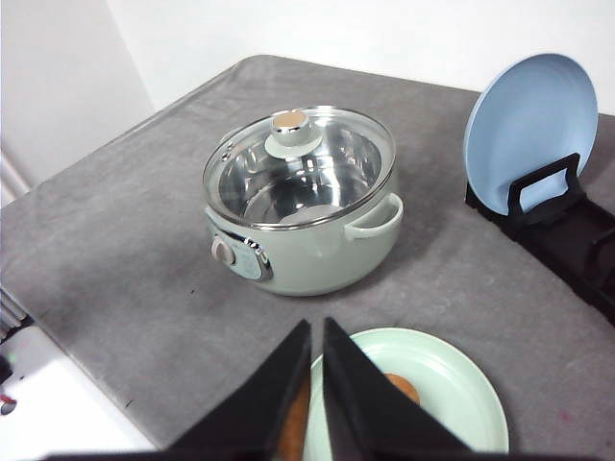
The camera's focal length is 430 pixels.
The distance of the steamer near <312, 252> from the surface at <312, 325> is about 10.5 centimeters.
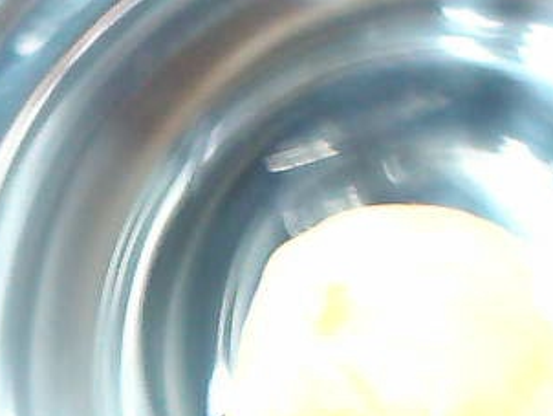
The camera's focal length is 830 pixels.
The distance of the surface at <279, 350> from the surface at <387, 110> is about 16.3 centimeters.
